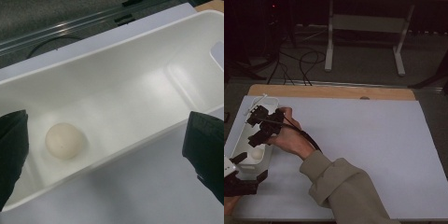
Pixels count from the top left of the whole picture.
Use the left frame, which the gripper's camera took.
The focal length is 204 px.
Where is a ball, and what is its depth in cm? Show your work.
Position in the image: (63, 140)
Endpoints: (51, 128), (77, 154)
Apparent span = √((77 - 51)² + (154 - 128)²) = 37 px
Real span ≈ 4.6 cm
Distance = focal length × real span / apparent span = 204 × 4.6 / 37 = 25.4 cm
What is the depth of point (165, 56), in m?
0.26
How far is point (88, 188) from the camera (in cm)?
23.1
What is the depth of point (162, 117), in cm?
26.6
